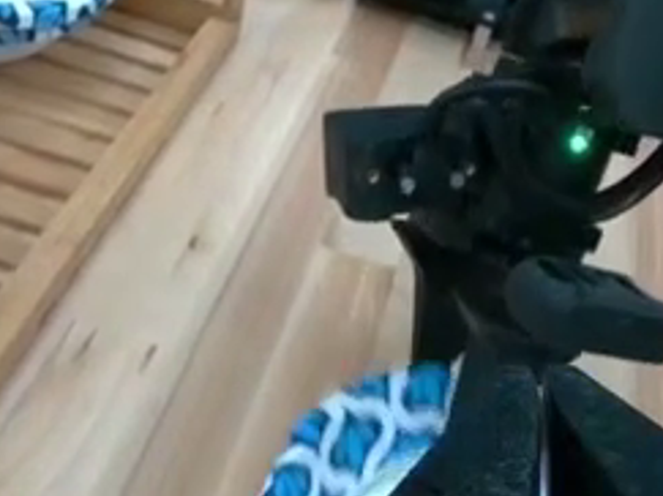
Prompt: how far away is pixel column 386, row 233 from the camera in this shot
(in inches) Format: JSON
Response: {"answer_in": 20.2}

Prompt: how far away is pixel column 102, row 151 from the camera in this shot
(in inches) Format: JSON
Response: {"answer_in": 20.1}

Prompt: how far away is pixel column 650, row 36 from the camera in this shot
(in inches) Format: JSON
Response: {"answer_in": 10.0}

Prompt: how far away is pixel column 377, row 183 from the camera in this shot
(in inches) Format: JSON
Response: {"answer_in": 12.7}

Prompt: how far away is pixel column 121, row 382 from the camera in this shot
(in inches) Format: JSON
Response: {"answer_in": 15.8}

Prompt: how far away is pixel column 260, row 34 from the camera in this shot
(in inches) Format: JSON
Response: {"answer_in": 25.4}

